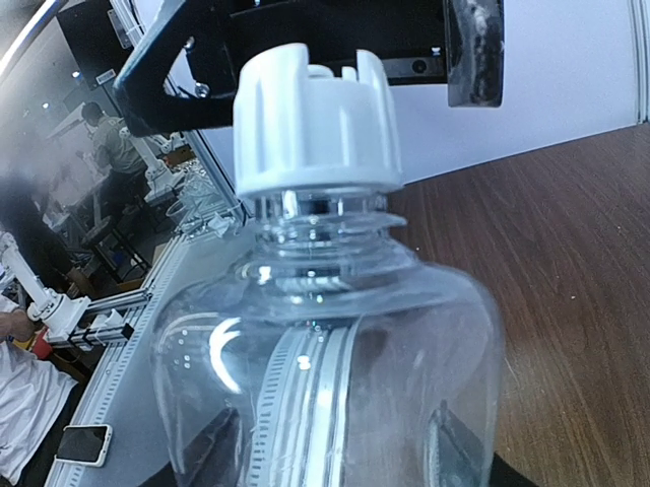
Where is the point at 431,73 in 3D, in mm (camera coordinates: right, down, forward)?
(41, -69, 126)

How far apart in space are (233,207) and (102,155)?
2.988 m

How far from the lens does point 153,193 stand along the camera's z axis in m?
1.242

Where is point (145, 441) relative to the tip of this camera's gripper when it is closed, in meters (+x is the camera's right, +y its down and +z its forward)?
(-0.280, 0.248, 0.316)

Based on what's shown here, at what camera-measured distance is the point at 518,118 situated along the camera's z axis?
60.7 centimetres

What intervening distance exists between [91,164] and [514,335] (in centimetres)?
368.2

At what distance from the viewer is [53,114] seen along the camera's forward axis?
261.9 centimetres

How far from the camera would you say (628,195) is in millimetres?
402

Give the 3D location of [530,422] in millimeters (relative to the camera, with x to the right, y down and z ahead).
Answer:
(194, 175, 263)

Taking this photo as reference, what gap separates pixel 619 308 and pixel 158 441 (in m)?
0.631

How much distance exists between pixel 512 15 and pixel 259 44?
0.622 metres

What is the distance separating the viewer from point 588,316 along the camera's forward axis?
312 millimetres

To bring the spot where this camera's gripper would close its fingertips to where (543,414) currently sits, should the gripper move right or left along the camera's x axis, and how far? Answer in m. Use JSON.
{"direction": "right", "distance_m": 0.206}

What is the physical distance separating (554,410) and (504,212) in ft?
1.067

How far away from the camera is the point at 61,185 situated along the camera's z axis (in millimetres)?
2534

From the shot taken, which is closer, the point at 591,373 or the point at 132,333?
the point at 591,373

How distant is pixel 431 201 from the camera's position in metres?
0.600

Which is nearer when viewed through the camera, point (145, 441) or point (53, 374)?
point (145, 441)

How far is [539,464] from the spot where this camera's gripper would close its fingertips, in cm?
27.6

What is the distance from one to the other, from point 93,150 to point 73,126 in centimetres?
38.8

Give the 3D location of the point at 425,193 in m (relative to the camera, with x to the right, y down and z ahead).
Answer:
(0.178, -0.090, 0.626)

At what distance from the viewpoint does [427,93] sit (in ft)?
1.967

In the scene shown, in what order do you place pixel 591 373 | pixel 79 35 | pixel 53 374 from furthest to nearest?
pixel 53 374, pixel 79 35, pixel 591 373

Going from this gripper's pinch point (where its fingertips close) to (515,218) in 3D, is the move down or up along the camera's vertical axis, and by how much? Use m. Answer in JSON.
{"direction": "up", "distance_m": 0.090}

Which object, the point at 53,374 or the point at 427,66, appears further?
the point at 53,374

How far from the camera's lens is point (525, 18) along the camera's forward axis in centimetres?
48.5

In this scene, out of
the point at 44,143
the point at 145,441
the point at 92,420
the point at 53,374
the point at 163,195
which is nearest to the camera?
the point at 145,441
